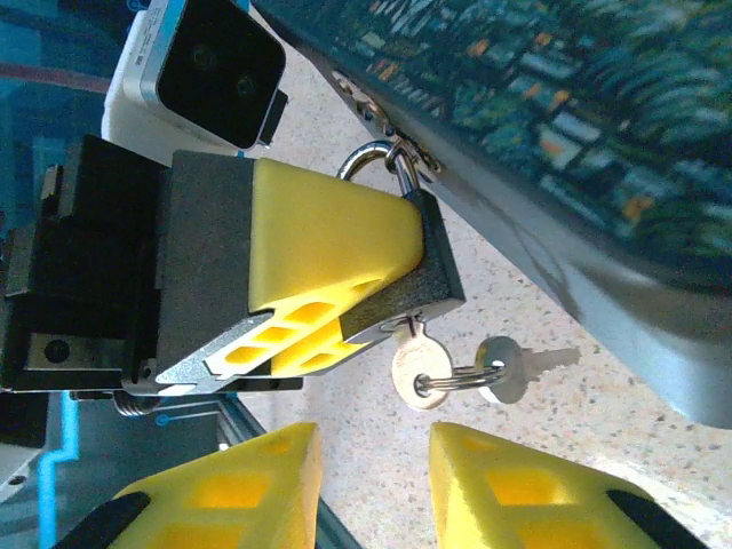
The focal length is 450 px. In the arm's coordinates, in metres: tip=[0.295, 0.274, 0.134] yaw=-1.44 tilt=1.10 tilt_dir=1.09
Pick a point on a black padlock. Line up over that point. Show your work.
Black padlock: at (434, 275)
Going straight down, the gripper lands at: (670, 388)
Offset right in the picture ≈ 0.006 m, ignoring height (the point only appears left of the landing spot because of the viewpoint)
Offset up in the picture ≈ 0.036 m
Picture right, in the arm's axes = (cos(yaw), sin(yaw)) = (cos(-1.44), sin(-1.44)) = (0.130, -0.991)
Picture up, in the arm's axes = (-sin(yaw), cos(yaw)) = (0.991, 0.130)
Move = offset right * picture right + offset up * picture up = 0.006 * (0.130, -0.991) + 0.036 * (0.991, 0.130) = (0.036, -0.001) m
Target = tip + move = (0.295, 0.274) + (0.036, -0.001) = (0.331, 0.273) m
Length of the move = sqrt(0.036^2 + (-0.001)^2) = 0.036 m
Already lined up (within 0.02 m)? 0.036 >= 0.02, so no
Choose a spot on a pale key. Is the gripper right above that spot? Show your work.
Pale key: at (420, 368)
Going straight down, the gripper lands at: (670, 388)
Offset right in the picture ≈ 0.000 m
Offset up in the picture ≈ 0.015 m
Picture right, in the arm's axes = (cos(yaw), sin(yaw)) = (cos(-1.44), sin(-1.44)) = (0.130, -0.991)
Picture up, in the arm's axes = (-sin(yaw), cos(yaw)) = (0.991, 0.130)
Move = offset right * picture right + offset up * picture up = 0.000 * (0.130, -0.991) + 0.015 * (0.991, 0.130) = (0.015, 0.002) m
Target = tip + move = (0.295, 0.274) + (0.015, 0.002) = (0.310, 0.276) m
Length of the move = sqrt(0.015^2 + 0.002^2) = 0.015 m
Lined up (within 0.02 m)? 0.015 < 0.02, so yes
